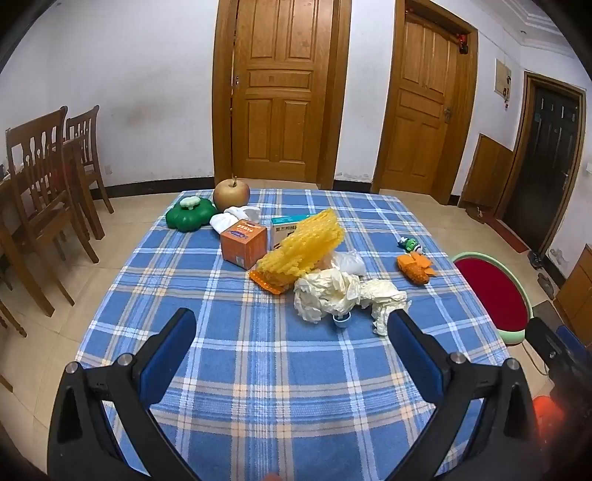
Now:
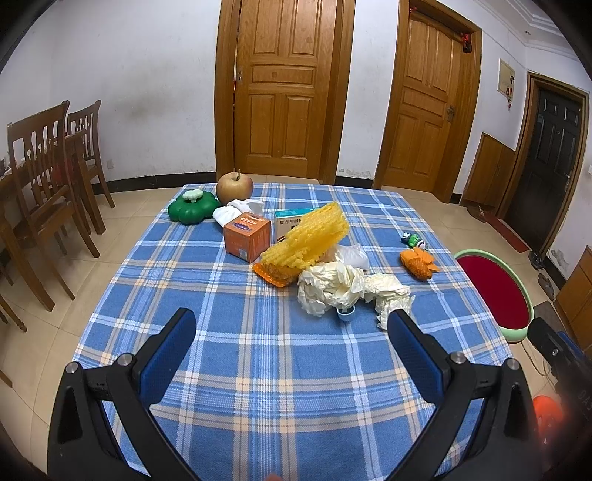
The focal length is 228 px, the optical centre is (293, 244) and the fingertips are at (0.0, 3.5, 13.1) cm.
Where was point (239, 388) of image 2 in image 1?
[236, 394]
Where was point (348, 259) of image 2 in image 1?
[344, 266]
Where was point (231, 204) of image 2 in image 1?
[228, 211]
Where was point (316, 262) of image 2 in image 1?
[312, 270]
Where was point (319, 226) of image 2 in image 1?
[313, 233]
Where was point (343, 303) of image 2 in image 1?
[339, 310]
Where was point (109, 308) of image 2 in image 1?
[108, 315]
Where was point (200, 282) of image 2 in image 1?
[197, 290]
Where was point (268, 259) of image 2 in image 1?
[264, 266]
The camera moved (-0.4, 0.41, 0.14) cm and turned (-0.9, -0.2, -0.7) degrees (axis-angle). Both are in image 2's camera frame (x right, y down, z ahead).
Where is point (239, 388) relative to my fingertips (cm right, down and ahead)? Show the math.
Same point in image 1: (236, 394)
Lens distortion: too large to triangulate
Depth ≈ 16.4 cm
Right of the camera ≈ -4.7 cm
Down from the camera ≈ 12.4 cm
Offset = (right, down, depth) - fingertips = (-4.7, 12.4, 16.4) - (0.0, 3.5, 13.1) = (-4.7, 8.9, 3.3) cm
Would closing now pinch that exact spot? no
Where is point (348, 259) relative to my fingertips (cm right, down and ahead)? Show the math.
Same point in image 1: (344, 266)
Lens distortion: small
Corrected for the turn = (344, 266) rotated by (0.9, 0.2, 0.7) degrees = (345, 263)
Disparity in y = 263 - 259 = 4 px, too small to triangulate
Depth ≈ 26.3 cm
Right of the camera ≈ 6.5 cm
Down from the camera ≈ 1.7 cm
Offset = (right, down, depth) - fingertips = (6.5, 1.7, 26.3) - (0.0, 3.5, 13.1) = (6.5, -1.8, 13.2) cm
Would closing now pinch that exact spot? no
